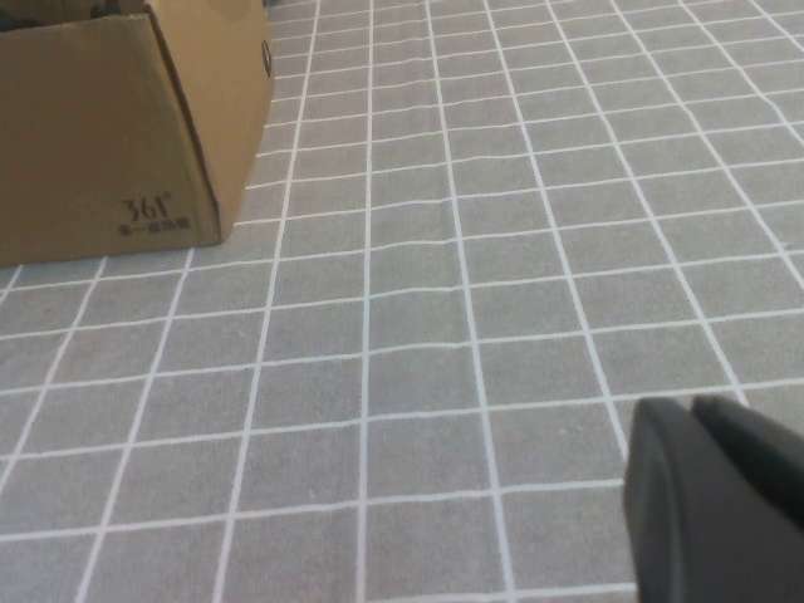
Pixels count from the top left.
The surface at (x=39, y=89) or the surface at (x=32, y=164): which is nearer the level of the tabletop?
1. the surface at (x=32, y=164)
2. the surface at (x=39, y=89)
1
